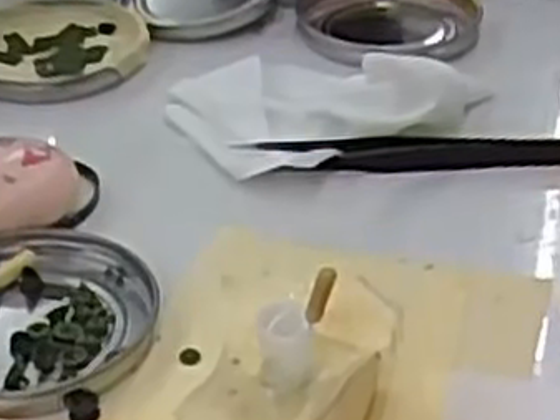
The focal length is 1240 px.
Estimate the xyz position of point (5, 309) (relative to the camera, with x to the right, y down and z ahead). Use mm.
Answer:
(-85, 31, 382)

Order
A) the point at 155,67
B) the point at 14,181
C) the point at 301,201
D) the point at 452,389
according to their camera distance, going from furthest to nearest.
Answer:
the point at 155,67, the point at 301,201, the point at 14,181, the point at 452,389

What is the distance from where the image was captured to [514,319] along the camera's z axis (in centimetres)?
37.5

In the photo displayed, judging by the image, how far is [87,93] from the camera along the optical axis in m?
0.495

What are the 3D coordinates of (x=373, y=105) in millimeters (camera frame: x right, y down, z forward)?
(34, -38, 450)

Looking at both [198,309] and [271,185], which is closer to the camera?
[198,309]

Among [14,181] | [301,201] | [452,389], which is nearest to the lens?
[452,389]

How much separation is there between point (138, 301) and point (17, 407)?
0.060 m

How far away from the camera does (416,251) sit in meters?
0.444

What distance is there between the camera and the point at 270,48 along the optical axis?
0.533m

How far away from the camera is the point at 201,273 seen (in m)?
0.395

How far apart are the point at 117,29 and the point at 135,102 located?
7.4 cm

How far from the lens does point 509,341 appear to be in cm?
36.6

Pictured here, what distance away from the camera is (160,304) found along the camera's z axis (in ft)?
1.243

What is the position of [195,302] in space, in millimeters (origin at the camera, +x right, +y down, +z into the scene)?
(-26, 28, 381)

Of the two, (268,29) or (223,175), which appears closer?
(223,175)

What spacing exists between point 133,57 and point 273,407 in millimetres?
242

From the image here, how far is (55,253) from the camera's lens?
398 millimetres

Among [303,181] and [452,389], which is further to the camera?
[303,181]

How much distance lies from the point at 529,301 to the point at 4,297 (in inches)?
6.42

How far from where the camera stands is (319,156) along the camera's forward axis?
1.448 ft

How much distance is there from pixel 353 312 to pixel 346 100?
15.2 cm

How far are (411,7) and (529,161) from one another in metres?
0.154
